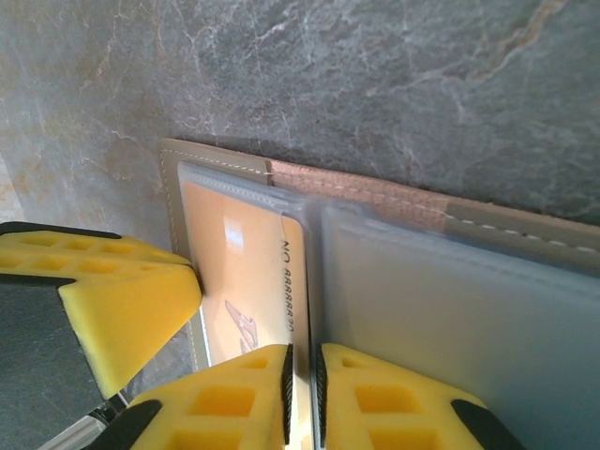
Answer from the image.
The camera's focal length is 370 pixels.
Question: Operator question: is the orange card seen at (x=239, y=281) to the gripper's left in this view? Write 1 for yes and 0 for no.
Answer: 1

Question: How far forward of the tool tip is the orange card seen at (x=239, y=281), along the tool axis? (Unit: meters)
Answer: approx. 0.023 meters

